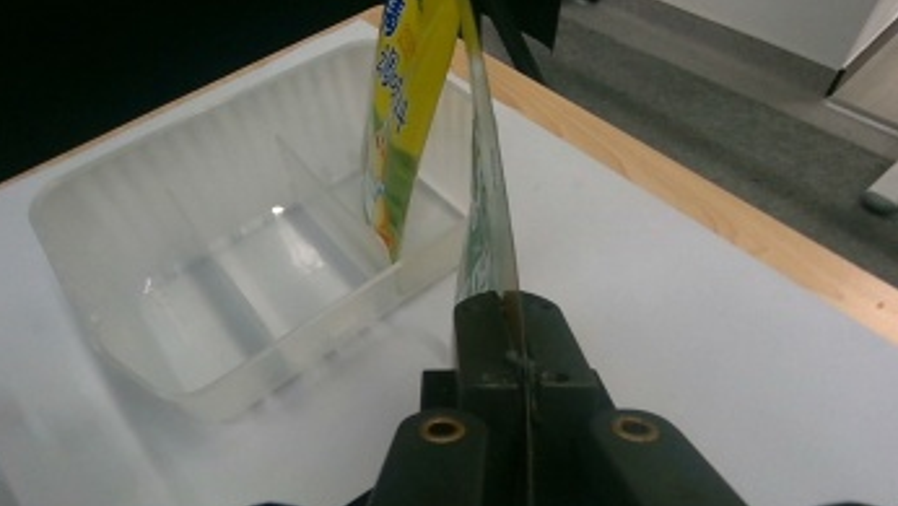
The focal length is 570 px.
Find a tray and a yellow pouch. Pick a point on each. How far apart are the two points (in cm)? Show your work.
Tray: pixel (138, 216), depth: about 34.4 cm
Yellow pouch: pixel (406, 112), depth: about 26.3 cm
Gap across the image: about 17.4 cm
Depth gap = 34.4 - 26.3 = 8.1 cm
Total distance = sqrt(gap across the image^2 + depth gap^2) = sqrt(17.4^2 + 8.1^2) = 19.2 cm
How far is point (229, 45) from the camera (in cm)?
131.0
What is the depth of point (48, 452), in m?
0.314
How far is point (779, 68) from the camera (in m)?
1.523
